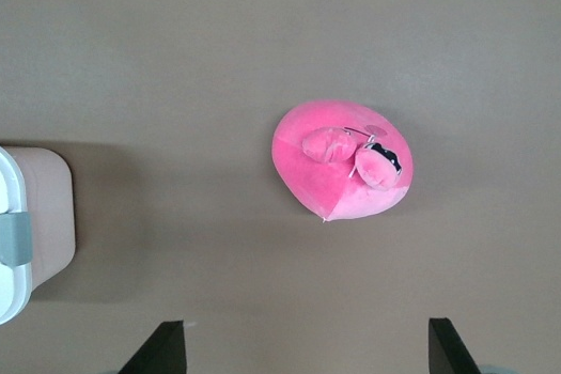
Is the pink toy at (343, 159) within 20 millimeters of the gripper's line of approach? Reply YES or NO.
NO.

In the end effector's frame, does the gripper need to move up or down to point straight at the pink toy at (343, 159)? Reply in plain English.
To aim directly at the pink toy at (343, 159), the end effector must shift, in its own frame, up.

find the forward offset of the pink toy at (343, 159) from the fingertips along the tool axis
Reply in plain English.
Moving straight along its axis, the tool tip reaches the level of the pink toy at (343, 159) after 0.314 meters.

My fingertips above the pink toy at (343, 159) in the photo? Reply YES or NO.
NO.

